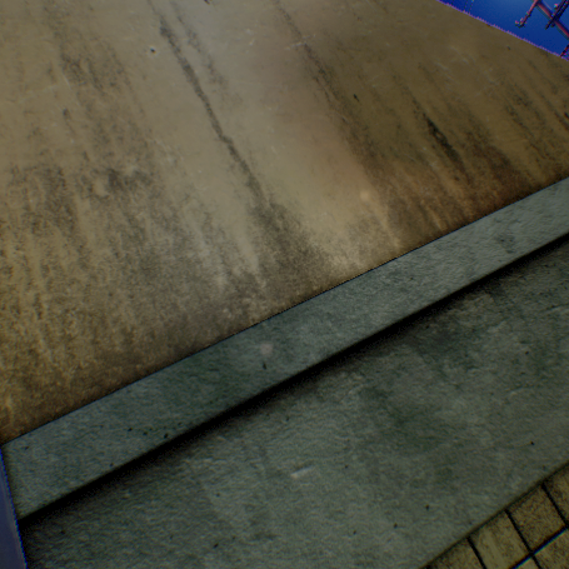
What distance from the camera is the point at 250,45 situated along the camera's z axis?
1.71 m

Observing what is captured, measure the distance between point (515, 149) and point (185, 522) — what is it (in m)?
1.75

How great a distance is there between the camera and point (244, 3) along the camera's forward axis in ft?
5.89

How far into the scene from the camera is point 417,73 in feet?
5.50

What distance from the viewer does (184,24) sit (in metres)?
1.74

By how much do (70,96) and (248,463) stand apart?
149 cm

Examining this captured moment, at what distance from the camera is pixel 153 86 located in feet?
5.33

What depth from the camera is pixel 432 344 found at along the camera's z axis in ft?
4.12

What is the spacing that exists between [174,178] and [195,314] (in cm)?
52

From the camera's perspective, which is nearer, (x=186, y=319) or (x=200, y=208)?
(x=186, y=319)

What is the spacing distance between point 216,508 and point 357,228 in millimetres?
961

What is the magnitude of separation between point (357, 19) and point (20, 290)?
177 centimetres

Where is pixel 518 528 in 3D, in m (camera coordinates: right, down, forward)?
(0.67, 0.69, 1.13)

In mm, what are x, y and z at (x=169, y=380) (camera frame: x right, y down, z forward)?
(-309, 259, 1150)

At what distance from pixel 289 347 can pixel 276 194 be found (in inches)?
23.3

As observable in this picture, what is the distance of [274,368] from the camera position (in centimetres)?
116

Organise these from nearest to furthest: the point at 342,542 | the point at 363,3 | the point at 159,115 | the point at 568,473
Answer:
the point at 342,542 < the point at 568,473 < the point at 159,115 < the point at 363,3

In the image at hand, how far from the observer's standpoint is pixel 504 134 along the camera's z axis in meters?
1.58

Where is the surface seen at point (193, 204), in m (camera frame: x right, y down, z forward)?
(-0.32, -0.29, 1.45)

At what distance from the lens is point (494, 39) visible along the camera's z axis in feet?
5.76

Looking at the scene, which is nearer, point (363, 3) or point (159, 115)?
point (159, 115)

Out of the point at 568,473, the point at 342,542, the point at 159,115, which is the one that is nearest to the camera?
the point at 342,542

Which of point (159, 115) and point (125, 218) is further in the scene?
point (159, 115)
